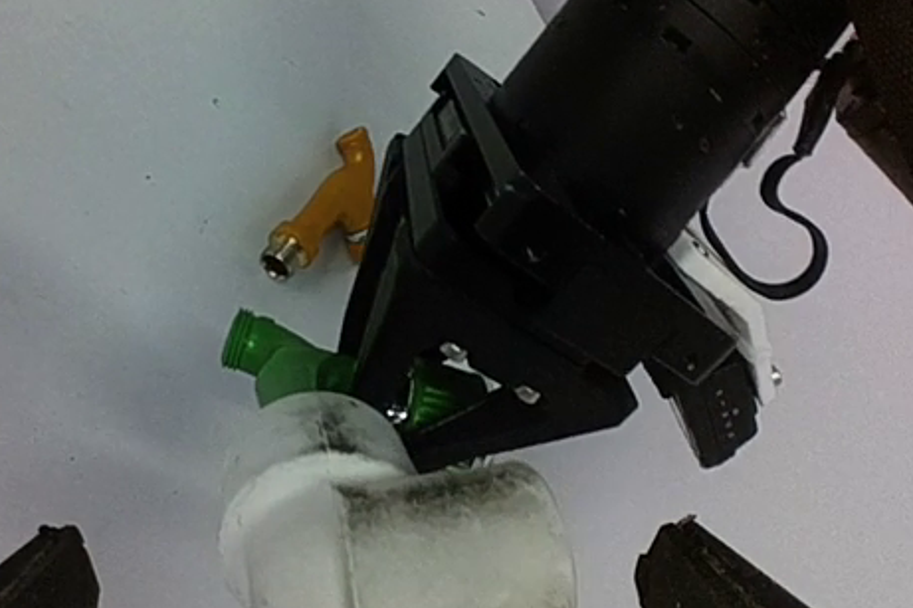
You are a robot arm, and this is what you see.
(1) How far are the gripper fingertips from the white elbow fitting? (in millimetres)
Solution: 13 millimetres
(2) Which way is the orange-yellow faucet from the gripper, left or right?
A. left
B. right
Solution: A. left
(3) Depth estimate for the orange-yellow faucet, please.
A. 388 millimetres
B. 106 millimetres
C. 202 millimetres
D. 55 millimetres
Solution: A. 388 millimetres
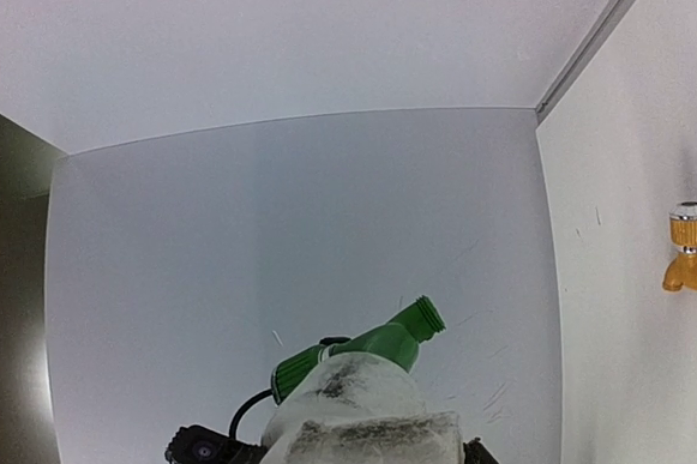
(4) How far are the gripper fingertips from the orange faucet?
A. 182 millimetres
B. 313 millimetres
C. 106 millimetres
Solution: B. 313 millimetres
